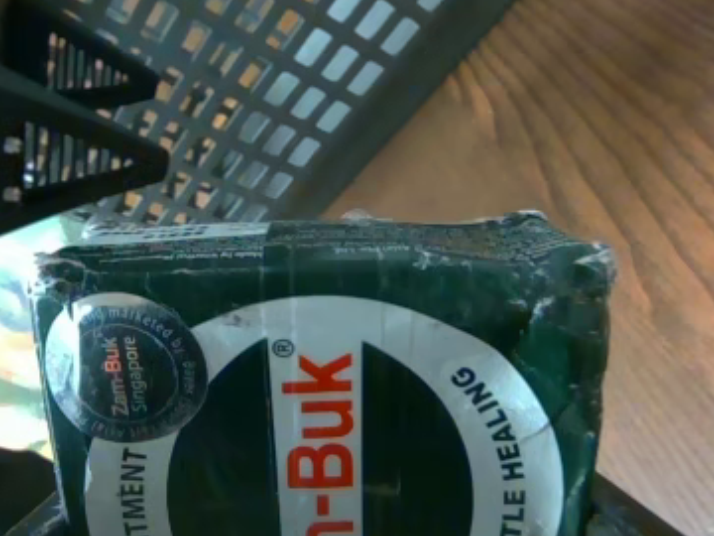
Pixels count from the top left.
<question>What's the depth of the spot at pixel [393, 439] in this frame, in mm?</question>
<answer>72 mm</answer>
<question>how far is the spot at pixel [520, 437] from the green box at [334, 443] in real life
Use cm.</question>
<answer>2.1 cm</answer>
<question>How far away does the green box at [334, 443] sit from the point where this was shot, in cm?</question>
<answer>7.2 cm</answer>
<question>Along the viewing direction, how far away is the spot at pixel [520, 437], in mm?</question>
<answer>72 mm</answer>
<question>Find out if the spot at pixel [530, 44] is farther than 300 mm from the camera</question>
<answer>yes</answer>
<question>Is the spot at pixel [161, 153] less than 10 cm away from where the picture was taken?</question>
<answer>no</answer>
